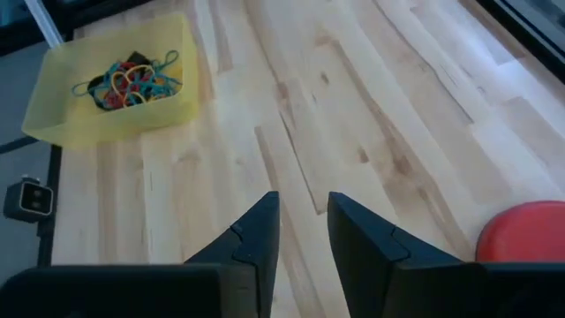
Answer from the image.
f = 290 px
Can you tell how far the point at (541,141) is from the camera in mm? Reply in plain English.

I'd estimate 344 mm.

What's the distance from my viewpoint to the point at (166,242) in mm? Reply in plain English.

The point at (166,242) sits about 373 mm away.

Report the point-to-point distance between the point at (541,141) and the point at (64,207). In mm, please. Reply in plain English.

They're about 653 mm apart.

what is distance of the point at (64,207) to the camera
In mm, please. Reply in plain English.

I'd say 424 mm.

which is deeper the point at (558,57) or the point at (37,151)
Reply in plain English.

The point at (37,151), by depth.

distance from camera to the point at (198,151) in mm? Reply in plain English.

I'd say 426 mm.

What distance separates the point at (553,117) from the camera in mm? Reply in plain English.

It's 354 mm away.

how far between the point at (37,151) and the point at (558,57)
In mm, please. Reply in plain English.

Estimated: 804 mm.

